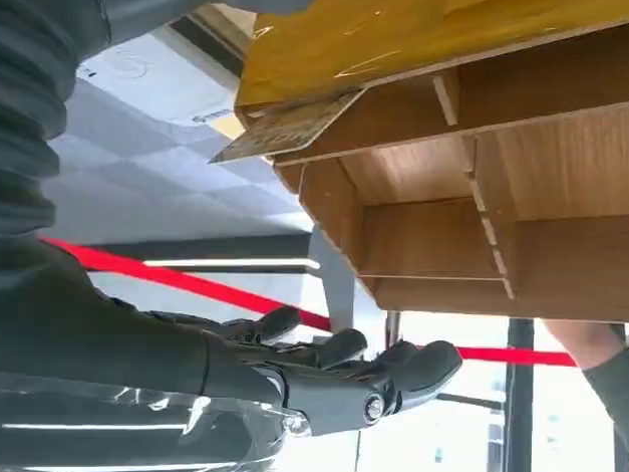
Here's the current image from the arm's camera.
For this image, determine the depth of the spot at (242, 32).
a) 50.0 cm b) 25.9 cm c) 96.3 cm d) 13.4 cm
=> b
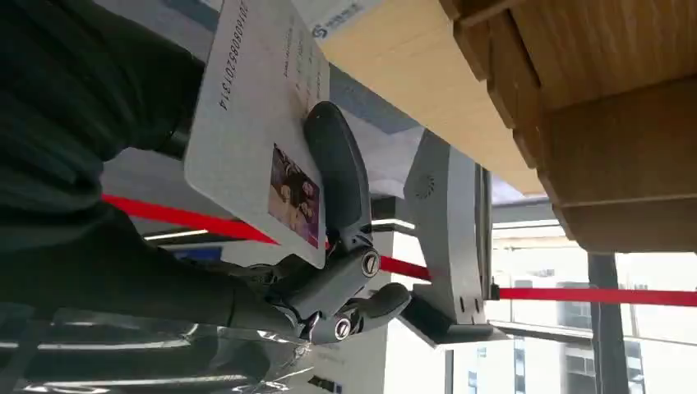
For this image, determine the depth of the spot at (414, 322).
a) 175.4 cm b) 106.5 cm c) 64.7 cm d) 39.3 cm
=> b
